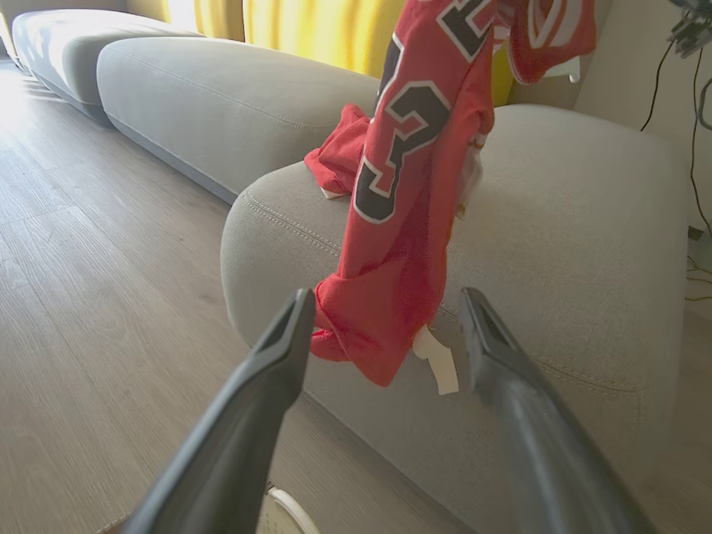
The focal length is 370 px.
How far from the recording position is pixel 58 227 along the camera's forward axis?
3.261 ft

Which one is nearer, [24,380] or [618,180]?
[618,180]

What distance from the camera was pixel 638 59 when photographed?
102.9 cm

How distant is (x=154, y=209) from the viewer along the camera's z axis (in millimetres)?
1088

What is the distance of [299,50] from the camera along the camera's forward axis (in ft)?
4.58

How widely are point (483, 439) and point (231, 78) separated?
0.96 metres

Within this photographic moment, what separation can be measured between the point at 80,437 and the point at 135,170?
98.5 centimetres

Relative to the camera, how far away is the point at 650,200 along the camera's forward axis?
1.657 feet

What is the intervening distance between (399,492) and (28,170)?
147.2 cm

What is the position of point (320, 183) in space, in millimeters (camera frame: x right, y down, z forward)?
(-43, -104, 453)

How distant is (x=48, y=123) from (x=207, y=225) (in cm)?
116.8

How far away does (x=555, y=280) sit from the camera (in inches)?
13.74

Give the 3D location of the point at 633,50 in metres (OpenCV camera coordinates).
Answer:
(0.889, -0.700, 1.028)

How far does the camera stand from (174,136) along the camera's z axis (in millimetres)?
1075

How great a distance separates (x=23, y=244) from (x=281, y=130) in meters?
0.70

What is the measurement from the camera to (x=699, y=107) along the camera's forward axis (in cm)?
98.3

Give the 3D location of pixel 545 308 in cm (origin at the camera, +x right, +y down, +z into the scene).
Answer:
(18.0, 4.0, 32.7)

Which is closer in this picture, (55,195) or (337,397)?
(337,397)

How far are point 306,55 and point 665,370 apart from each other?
148.3cm

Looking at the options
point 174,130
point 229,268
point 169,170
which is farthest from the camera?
point 169,170

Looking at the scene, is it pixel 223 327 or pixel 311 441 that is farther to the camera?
pixel 223 327

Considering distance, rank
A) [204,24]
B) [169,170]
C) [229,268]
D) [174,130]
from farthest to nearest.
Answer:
[204,24], [169,170], [174,130], [229,268]

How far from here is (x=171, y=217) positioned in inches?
41.80
